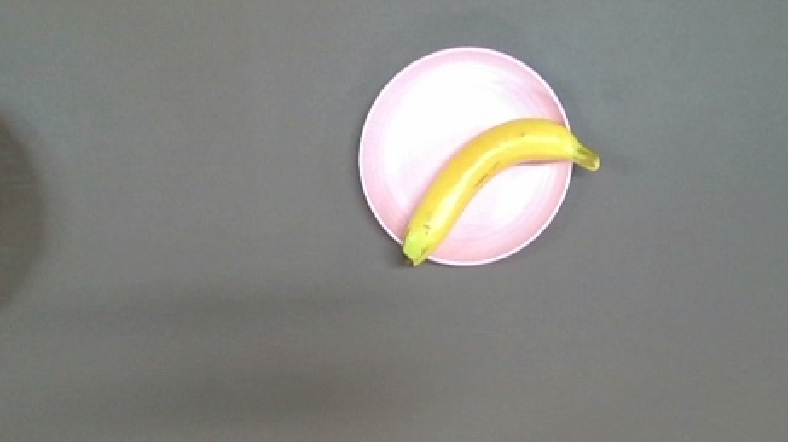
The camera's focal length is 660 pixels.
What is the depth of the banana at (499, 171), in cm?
58.4
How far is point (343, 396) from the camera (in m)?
0.680
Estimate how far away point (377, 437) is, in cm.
68.8
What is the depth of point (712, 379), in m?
0.671
